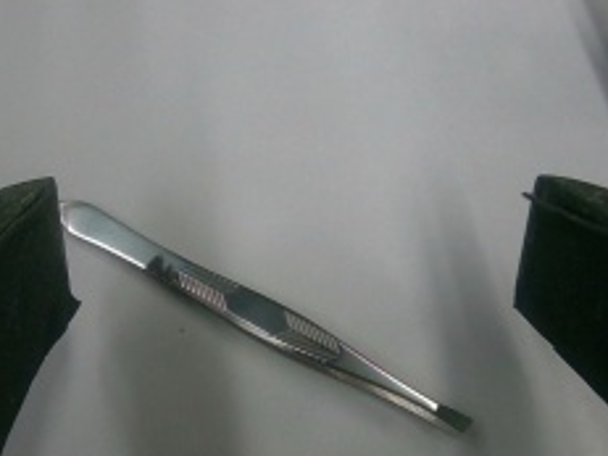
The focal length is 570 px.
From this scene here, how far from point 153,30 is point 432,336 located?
93mm

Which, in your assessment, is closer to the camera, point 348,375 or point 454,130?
point 348,375

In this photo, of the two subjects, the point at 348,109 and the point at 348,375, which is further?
the point at 348,109

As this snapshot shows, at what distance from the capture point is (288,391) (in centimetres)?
10.4

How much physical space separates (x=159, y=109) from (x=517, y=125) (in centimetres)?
7.9

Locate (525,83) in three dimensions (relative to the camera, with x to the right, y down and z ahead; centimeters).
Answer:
(5.0, -3.3, 13.4)

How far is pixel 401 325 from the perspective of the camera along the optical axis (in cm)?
11.0

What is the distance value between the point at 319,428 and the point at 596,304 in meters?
0.049

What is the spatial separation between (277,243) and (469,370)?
0.043 metres

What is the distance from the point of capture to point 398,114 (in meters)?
0.128

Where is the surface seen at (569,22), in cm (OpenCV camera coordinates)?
(6.3, -4.9, 14.2)

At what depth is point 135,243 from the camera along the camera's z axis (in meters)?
0.111

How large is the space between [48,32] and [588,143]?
12.5 cm

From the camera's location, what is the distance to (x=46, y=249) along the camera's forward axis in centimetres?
8.3

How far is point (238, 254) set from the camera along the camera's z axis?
0.113m

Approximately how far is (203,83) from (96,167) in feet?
0.102

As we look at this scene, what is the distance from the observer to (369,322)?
110mm

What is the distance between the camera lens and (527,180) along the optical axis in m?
0.124

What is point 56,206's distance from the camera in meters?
0.087

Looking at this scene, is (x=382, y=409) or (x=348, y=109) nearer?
(x=382, y=409)

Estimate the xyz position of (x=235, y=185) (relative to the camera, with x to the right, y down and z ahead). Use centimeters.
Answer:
(-1.4, -0.9, 11.9)
